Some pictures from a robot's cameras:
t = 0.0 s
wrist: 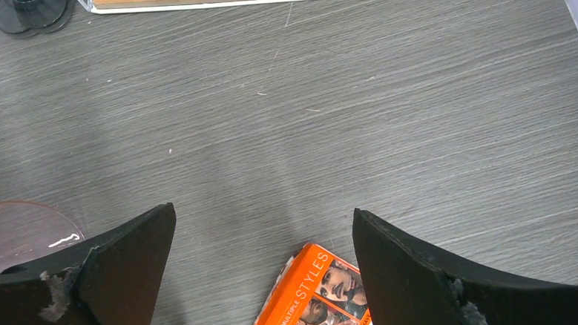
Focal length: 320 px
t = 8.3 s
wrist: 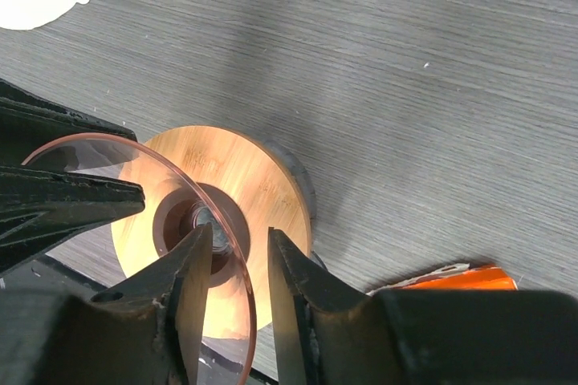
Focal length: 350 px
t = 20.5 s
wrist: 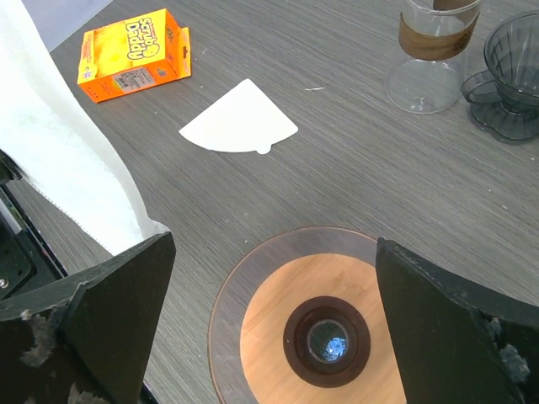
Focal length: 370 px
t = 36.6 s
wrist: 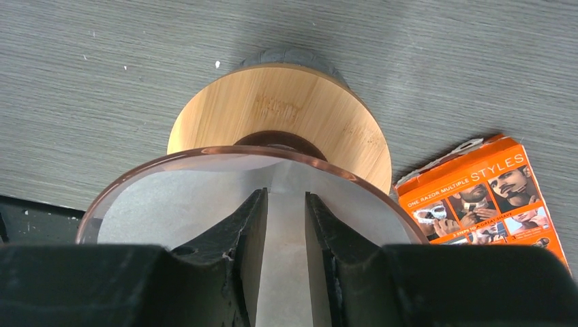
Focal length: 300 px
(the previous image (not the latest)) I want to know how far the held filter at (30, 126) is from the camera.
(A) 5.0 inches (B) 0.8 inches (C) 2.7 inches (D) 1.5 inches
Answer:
A
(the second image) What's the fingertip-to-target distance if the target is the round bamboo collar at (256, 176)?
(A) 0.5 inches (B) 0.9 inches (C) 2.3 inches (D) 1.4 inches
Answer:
D
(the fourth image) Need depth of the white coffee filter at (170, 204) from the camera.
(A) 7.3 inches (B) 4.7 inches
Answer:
B
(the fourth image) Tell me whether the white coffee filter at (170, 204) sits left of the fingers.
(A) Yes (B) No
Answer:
A
